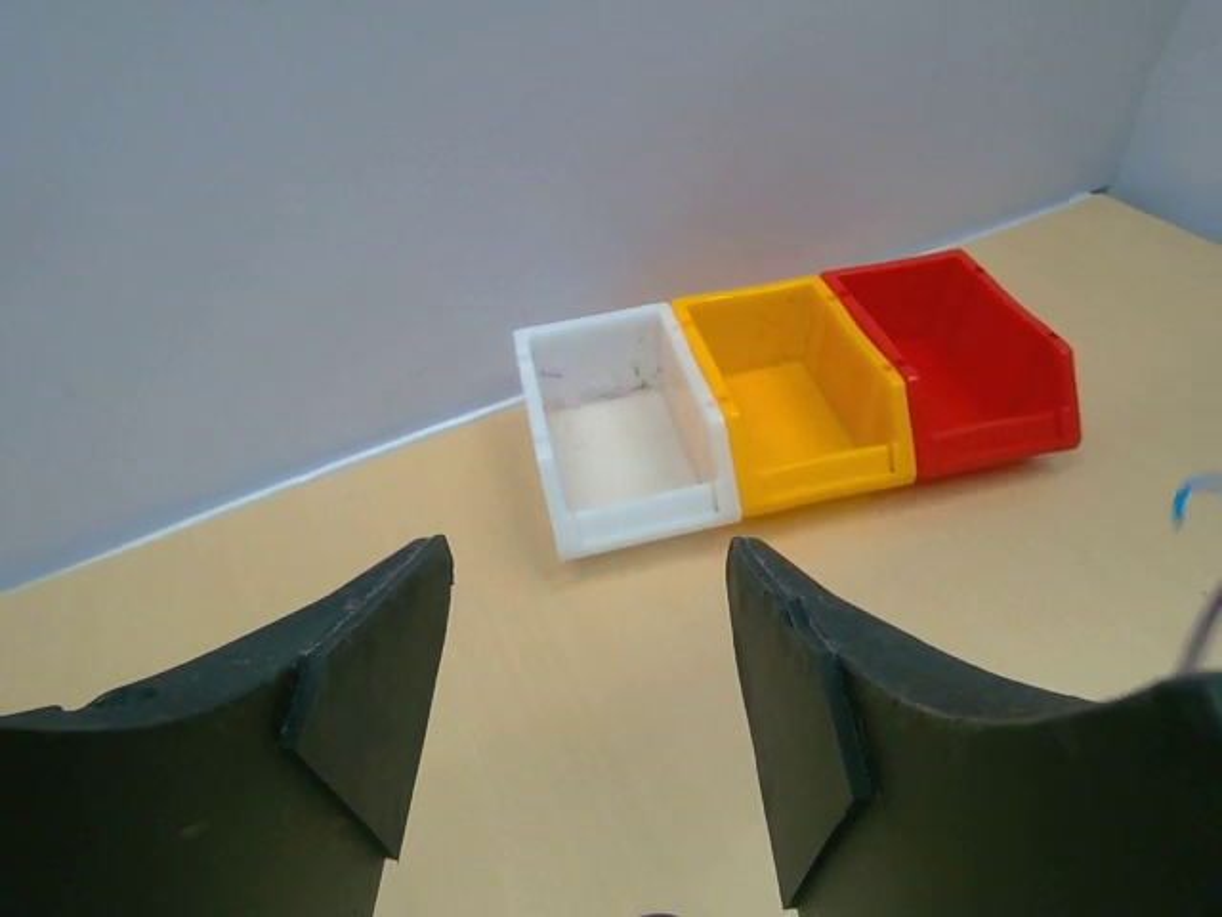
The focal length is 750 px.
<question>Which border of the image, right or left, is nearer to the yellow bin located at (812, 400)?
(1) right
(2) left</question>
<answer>(1)</answer>
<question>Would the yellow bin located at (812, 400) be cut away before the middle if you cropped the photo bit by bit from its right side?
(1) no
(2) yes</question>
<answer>(2)</answer>
